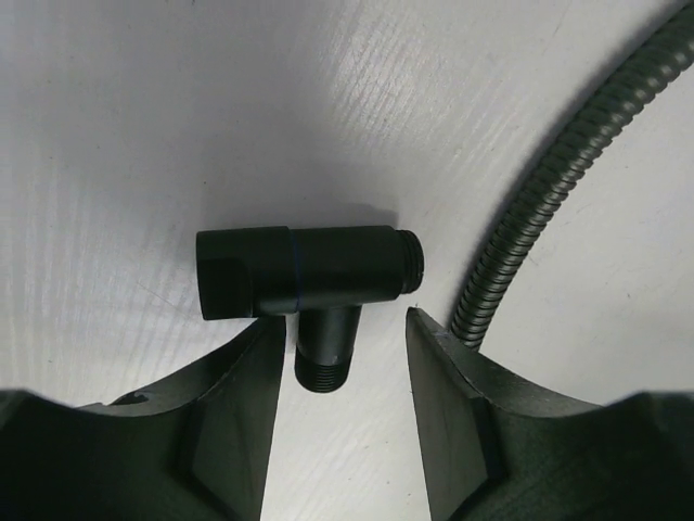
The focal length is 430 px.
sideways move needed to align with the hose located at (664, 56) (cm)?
Estimate: 9.1 centimetres to the right.
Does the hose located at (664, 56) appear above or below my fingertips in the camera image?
In the camera image, the hose located at (664, 56) is above the fingertips.
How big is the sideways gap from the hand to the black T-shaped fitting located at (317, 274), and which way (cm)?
Estimate: 0.8 centimetres to the left.
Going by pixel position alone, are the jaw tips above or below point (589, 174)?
In the camera image, the jaw tips are below point (589, 174).
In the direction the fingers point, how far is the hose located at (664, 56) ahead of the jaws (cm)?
About 4.1 centimetres, forward only.
